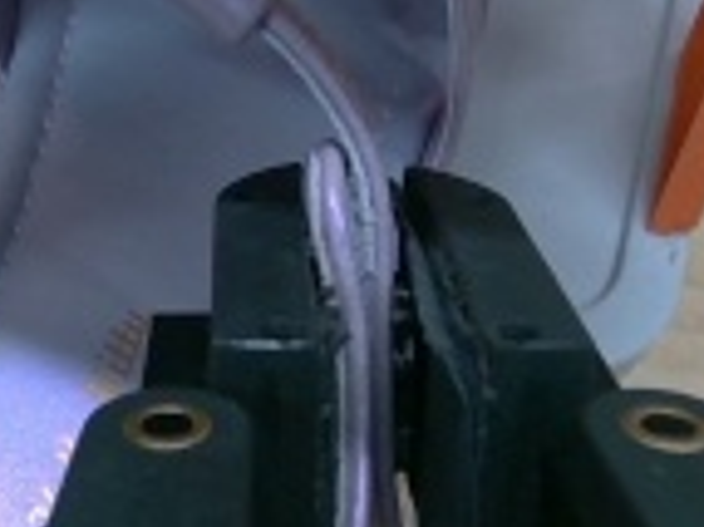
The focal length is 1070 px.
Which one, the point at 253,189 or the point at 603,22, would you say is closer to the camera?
the point at 253,189

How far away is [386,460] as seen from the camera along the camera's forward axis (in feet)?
0.288

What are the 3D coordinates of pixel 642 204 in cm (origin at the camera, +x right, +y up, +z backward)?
(4.5, 1.0, -17.3)

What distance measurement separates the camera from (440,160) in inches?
5.26

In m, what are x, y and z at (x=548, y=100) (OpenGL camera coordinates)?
(0.033, 0.028, -0.183)

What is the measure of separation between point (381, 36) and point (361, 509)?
0.069 m

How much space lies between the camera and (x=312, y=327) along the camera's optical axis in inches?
3.10

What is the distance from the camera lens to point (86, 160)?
0.441ft

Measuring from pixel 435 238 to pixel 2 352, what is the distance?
58mm

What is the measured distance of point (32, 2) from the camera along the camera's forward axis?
0.454 feet

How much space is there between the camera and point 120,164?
13.4cm

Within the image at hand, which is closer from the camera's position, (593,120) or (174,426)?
(174,426)

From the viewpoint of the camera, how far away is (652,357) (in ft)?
0.571

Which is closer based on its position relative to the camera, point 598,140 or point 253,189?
point 253,189

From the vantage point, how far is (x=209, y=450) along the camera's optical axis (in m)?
0.068

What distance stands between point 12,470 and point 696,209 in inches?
4.27

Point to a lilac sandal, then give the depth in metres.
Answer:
(32, 337), 0.124 metres

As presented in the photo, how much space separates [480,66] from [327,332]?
4.47 inches
